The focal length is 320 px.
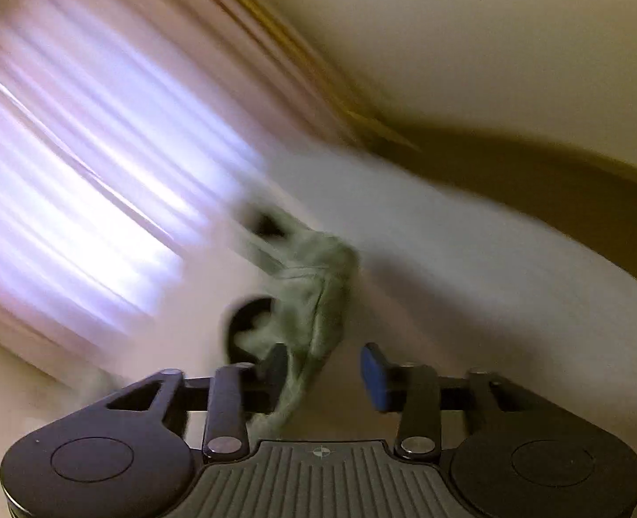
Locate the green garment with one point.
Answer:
[313, 301]

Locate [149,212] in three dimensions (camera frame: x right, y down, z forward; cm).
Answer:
(-87.5, -24.4, 155.1)

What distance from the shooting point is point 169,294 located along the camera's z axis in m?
1.102

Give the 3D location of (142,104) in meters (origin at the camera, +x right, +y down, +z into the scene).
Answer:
(-0.819, -0.728, 1.274)

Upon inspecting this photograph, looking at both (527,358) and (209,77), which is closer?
(527,358)

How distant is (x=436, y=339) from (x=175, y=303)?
0.876 metres

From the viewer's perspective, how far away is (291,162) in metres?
1.003

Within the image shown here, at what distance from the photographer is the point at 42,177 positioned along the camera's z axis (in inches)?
44.75

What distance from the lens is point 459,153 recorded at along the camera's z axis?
1.432 metres

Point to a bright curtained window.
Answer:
[80,178]

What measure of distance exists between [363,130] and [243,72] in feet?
2.500

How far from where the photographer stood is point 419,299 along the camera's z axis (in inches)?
18.78

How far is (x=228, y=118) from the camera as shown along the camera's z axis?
149.7cm

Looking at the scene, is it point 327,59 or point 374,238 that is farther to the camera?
point 327,59

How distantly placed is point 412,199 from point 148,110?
4.390 feet

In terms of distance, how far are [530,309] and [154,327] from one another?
110.2 cm

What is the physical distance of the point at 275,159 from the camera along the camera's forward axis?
43.12 inches

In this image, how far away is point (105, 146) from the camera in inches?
50.46

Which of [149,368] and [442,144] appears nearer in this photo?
[149,368]
